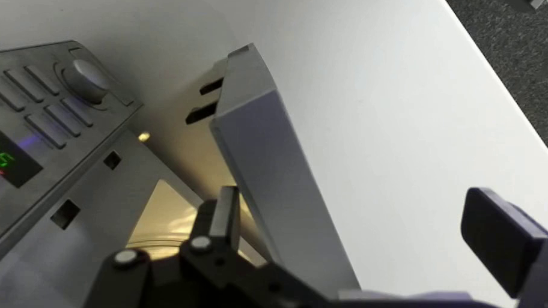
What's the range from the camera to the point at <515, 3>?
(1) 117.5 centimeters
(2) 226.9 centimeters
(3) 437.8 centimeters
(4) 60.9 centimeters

4

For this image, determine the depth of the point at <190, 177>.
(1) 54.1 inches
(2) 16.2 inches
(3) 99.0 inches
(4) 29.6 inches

2

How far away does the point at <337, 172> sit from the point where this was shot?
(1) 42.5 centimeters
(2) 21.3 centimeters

1

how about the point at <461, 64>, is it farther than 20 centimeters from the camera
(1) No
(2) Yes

2

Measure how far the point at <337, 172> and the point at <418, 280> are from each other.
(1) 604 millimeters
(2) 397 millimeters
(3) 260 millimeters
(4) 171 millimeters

4

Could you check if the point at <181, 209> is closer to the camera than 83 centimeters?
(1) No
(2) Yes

2

